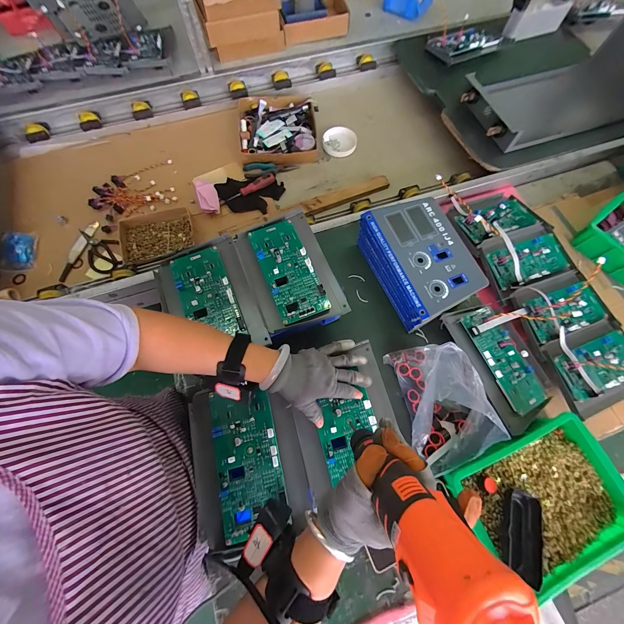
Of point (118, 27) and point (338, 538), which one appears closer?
point (338, 538)

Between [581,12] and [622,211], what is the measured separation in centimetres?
79.8

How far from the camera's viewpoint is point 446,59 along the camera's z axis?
84.4 centimetres

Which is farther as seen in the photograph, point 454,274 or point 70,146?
point 70,146

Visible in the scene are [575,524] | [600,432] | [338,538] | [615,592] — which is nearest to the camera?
[338,538]

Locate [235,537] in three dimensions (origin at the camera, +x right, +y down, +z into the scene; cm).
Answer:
(-10.0, 29.6, 37.3)

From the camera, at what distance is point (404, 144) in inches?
33.54

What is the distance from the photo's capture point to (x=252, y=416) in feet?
1.385

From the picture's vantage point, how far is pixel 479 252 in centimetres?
62.7

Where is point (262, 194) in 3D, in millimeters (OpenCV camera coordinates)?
(-136, -321, 772)

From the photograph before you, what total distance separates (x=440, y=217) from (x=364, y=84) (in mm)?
699

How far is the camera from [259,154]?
31.06 inches

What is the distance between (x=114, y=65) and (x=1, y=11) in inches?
16.09

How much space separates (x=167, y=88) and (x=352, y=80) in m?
0.581

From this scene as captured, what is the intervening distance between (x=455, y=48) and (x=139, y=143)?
995mm

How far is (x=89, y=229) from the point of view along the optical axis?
72.3 cm

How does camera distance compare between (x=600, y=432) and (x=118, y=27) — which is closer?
(x=600, y=432)

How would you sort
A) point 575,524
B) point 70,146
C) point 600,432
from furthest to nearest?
point 70,146 → point 600,432 → point 575,524

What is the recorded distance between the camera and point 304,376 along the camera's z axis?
37.9 centimetres

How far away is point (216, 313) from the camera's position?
47.9 centimetres

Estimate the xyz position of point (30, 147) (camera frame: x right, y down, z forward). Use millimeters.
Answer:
(-772, -449, 780)

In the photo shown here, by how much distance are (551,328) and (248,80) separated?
1.050m

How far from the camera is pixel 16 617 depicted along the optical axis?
0.555ft
